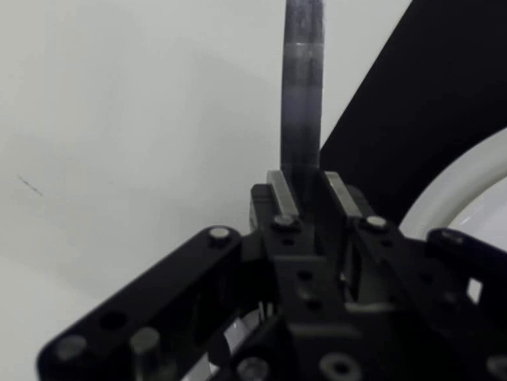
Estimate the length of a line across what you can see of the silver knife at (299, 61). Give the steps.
Physical span ≈ 1.5 cm
Opposite edges: (282, 61), (323, 62)
Apparent span = √((323 − 282)² + (62 − 61)²) = 41 px
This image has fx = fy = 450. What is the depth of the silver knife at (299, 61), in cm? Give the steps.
Distance = focal length × physical span ÷ apparent span = 450 × 1.5 ÷ 41 = 16.5 cm
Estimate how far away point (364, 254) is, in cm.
11.7
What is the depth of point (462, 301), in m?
0.088
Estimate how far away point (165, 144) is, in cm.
28.9
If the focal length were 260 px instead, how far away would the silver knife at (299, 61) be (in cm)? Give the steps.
Distance = focal length × physical span ÷ apparent span = 260 × 1.5 ÷ 41 = 9.5 cm
